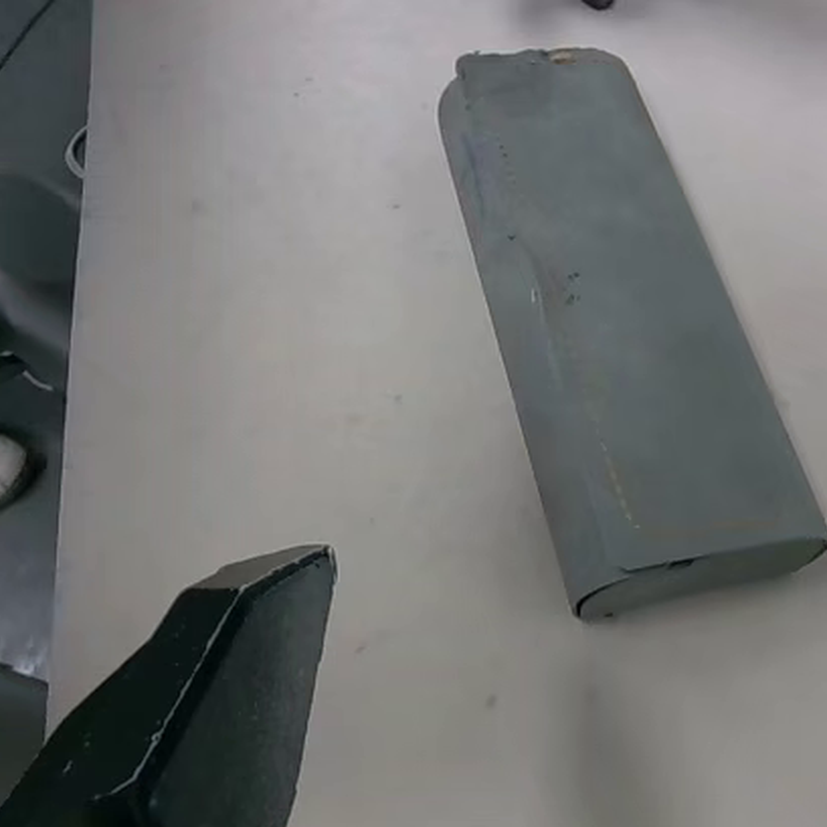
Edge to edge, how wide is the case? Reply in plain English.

0.055 meters or so.

